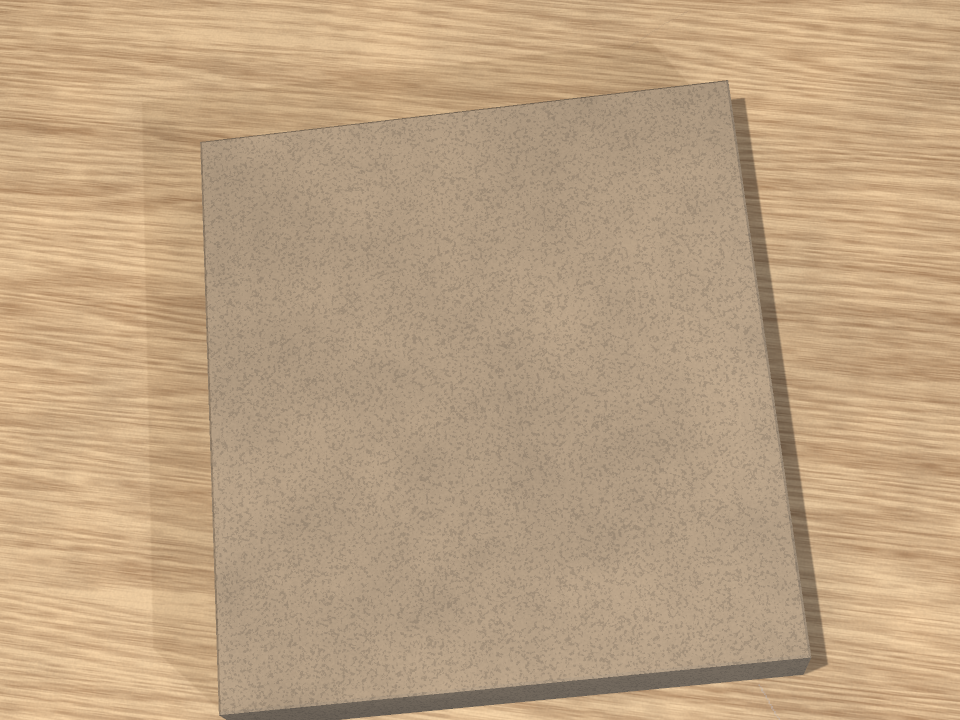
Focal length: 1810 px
Query: Camera-to-box @ (x=492, y=411) range? I need it in cm.
Result: 55.7cm
Query: Need depth of the spot at pixel (x=871, y=269) from the camera. I need it in cm.
Result: 59.5cm
Query: How far does the camera sit from the spot at pixel (x=577, y=174)? I need it in cm.
Result: 58.0cm
Query: In this image, which is closer: the spot at pixel (x=655, y=445) or the spot at pixel (x=323, y=108)?
Result: the spot at pixel (x=655, y=445)
Query: What's the camera depth reading for the spot at pixel (x=866, y=136)? I need it in cm.
Result: 61.0cm
